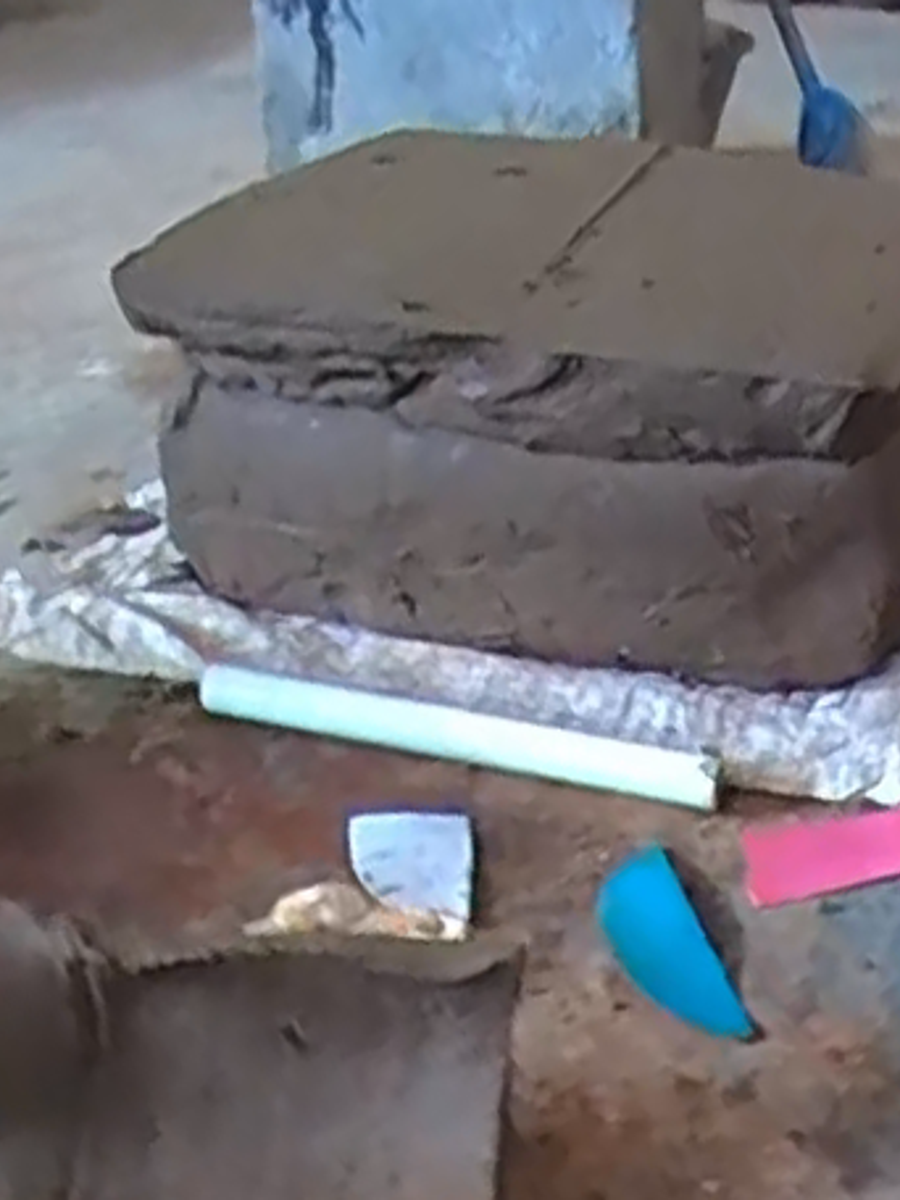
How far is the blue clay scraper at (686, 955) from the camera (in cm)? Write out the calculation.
Opposite edges: (644, 846), (743, 1041)
Real size ≈ 9.1 cm
Size in the image = √((743 - 644)² + (1041 - 846)²) = 219 px
Focal length ≈ 1550 px
Depth = focal length × real size / size in the image = 1550 × 9.1 / 219 = 64.4 cm
